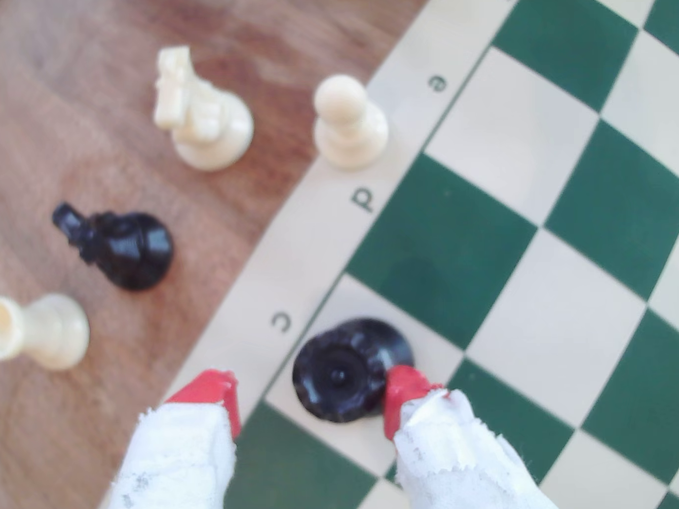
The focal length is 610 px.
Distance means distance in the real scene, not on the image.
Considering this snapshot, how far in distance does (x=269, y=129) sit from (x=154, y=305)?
5.6cm

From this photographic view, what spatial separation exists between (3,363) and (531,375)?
15.2cm

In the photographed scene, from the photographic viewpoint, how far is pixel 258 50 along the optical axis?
0.530ft

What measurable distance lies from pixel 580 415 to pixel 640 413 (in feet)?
0.059

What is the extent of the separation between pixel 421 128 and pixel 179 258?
72 mm

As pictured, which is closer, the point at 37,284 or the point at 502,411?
the point at 502,411

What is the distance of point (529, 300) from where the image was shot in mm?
144

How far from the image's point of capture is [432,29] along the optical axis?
156mm

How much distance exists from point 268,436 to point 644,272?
0.106 meters

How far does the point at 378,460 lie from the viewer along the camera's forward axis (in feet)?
0.469

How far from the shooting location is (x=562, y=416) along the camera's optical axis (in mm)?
139

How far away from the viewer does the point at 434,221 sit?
14.9cm

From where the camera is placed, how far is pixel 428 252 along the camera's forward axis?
0.487 ft

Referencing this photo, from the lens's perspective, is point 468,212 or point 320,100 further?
point 468,212

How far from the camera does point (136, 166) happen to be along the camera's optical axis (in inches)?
6.36

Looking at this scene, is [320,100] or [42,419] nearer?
[320,100]

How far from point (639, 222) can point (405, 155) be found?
6.5cm

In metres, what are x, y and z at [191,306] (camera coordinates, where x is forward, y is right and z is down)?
(0.154, -0.038, 0.013)

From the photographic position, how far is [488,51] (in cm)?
15.3

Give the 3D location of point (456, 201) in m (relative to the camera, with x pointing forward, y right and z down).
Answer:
(0.149, 0.029, -0.013)

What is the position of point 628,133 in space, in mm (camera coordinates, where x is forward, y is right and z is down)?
(146, 79, -34)
